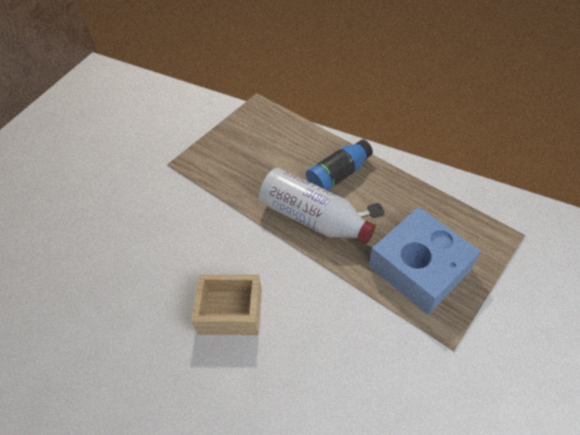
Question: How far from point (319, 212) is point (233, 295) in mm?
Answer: 156 mm

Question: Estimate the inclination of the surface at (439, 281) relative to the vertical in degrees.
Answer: 90 degrees

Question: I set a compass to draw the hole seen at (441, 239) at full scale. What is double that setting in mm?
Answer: 29 mm

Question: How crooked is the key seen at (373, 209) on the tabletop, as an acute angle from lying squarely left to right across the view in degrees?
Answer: 17 degrees

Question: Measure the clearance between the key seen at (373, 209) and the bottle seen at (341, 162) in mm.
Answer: 53 mm

